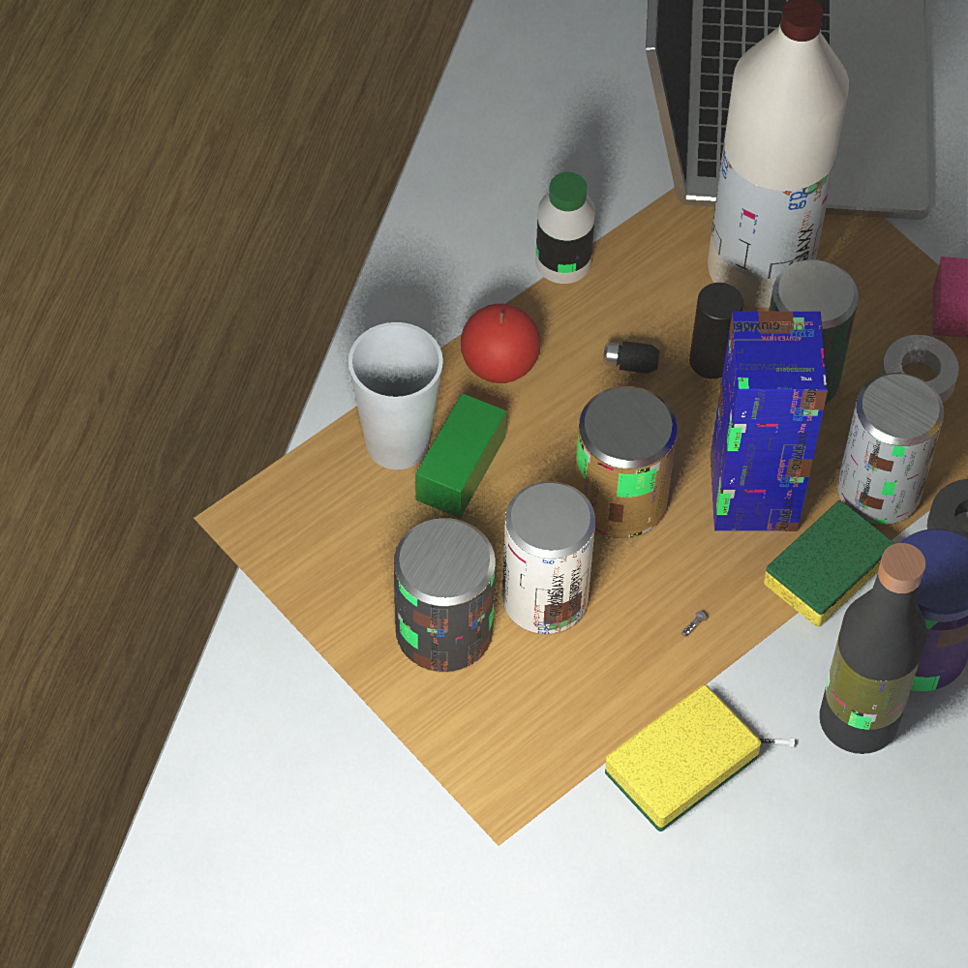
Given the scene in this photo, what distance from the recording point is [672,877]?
78.92 inches

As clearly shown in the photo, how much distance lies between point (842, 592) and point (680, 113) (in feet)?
1.48

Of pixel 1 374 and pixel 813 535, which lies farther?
pixel 1 374

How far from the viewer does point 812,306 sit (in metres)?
2.13

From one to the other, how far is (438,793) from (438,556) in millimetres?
176

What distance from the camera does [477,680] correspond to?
208.7cm

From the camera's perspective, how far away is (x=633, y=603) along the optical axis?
212.5 centimetres

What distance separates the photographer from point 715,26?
2418mm

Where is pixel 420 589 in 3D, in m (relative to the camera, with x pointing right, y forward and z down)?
(-0.046, 2.002, 0.076)

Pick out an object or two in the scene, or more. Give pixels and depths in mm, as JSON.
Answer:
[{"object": "sponge", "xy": [827, 563], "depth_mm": 2116}, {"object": "box", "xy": [767, 420], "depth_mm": 2027}]

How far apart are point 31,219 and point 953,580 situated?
1703mm

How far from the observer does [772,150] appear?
2.10 metres

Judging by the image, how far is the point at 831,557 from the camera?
2120 mm

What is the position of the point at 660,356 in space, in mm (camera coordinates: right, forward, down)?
(143, 2247, -103)

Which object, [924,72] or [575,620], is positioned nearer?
[575,620]

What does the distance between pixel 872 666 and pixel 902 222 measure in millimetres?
519

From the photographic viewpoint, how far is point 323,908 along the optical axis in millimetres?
1987

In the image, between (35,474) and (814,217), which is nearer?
(814,217)
